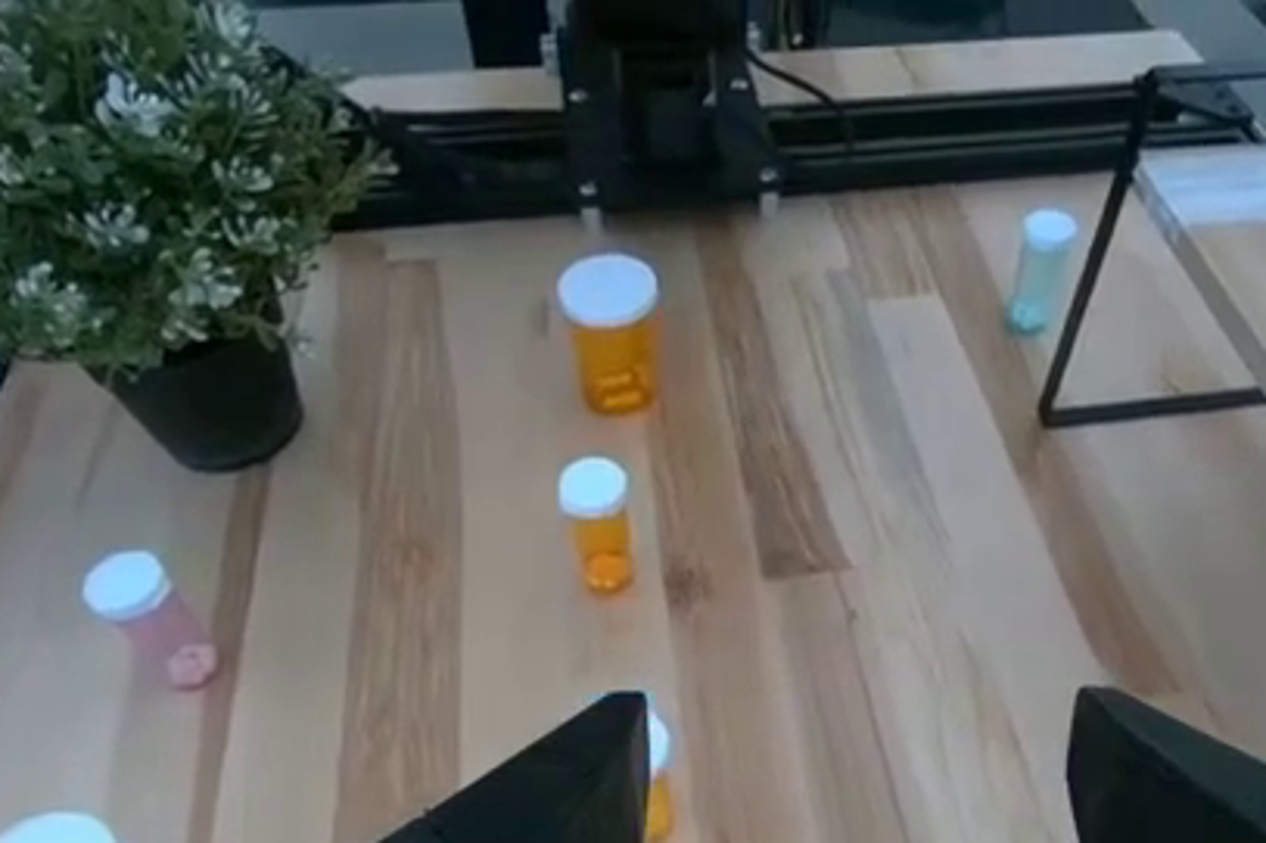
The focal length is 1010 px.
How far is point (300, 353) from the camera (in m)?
0.53
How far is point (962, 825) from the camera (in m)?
0.38
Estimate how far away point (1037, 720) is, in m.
0.41
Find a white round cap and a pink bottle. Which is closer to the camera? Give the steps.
White round cap: pixel (608, 290), depth ≈ 46.6 cm
Pink bottle: pixel (129, 592), depth ≈ 36.2 cm
Compare the depths: 36.2 < 46.6
Answer: pink bottle
